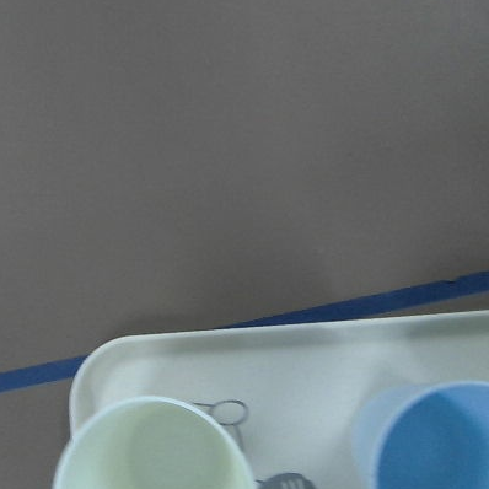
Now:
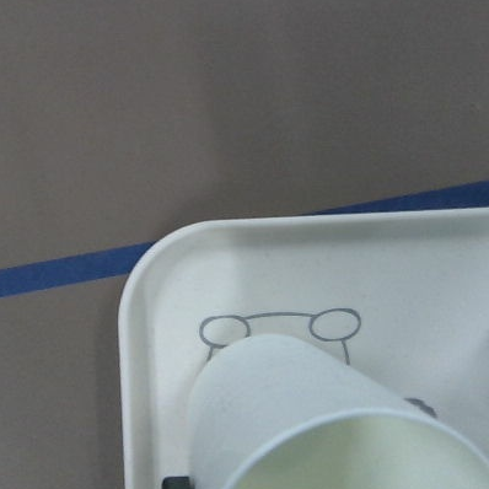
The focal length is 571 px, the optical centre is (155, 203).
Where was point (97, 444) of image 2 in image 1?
out of view
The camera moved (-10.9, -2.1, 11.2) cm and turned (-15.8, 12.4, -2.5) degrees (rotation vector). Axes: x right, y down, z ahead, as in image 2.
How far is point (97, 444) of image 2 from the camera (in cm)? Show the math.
Match in image 1: out of view, so can't triangulate
Depth by eye ≈ 20.7 cm
